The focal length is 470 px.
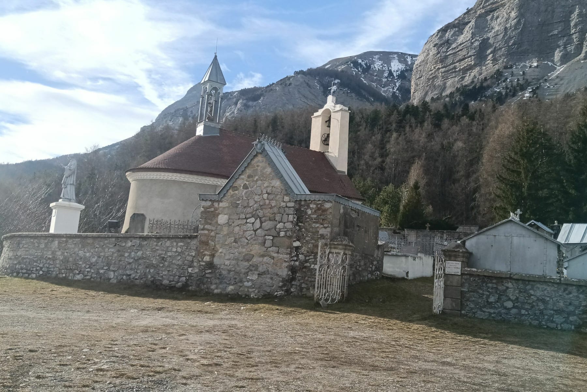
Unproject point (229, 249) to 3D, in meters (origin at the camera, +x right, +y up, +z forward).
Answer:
(-1.81, -1.50, 13.24)

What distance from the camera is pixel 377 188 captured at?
48.9 m

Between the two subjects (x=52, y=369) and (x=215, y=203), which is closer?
(x=52, y=369)

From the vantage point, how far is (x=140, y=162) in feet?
180

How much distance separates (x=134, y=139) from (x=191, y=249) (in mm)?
55642

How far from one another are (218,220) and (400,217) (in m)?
23.6

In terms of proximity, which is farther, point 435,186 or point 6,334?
point 435,186

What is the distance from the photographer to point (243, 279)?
508 inches

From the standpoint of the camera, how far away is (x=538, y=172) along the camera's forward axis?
32.0 m

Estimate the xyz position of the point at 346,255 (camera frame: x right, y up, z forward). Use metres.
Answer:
(1.33, -1.49, 11.75)

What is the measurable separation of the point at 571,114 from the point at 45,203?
48.4 m

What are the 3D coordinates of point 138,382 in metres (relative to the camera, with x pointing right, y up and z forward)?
(-1.61, -1.93, 4.88)

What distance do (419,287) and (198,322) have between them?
9077 mm

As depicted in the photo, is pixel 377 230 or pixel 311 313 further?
pixel 377 230

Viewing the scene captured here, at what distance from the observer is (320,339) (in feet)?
25.1

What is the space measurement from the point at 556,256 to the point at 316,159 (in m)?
15.2

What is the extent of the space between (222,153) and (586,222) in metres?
23.1

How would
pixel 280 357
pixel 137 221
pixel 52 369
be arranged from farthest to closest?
pixel 137 221 → pixel 280 357 → pixel 52 369

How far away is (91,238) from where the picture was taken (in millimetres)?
15328

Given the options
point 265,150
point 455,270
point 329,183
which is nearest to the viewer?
point 455,270

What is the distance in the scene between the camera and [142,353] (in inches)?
237

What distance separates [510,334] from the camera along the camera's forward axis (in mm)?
8844

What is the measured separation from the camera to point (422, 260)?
2012 cm
